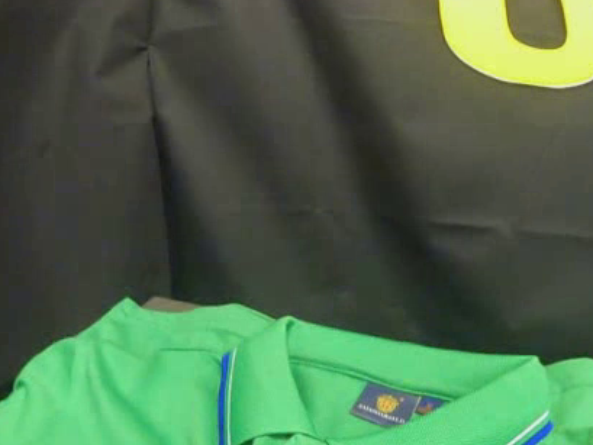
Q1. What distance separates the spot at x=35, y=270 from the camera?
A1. approx. 62.4 cm

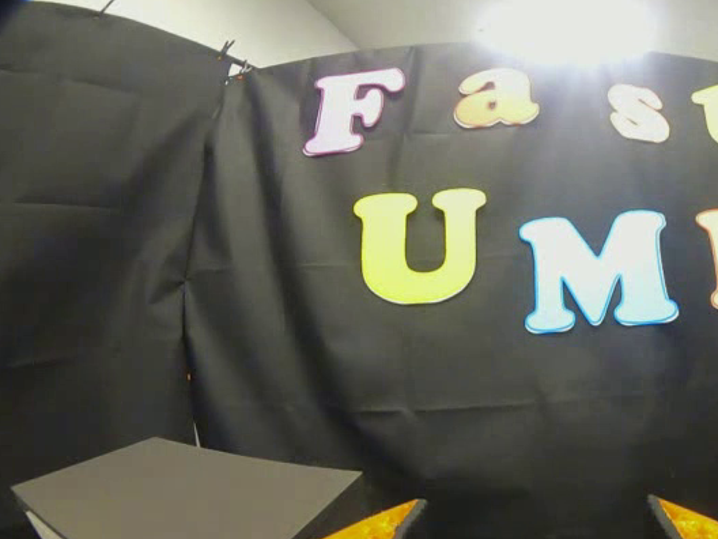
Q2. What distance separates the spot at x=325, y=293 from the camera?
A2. approx. 112.8 cm

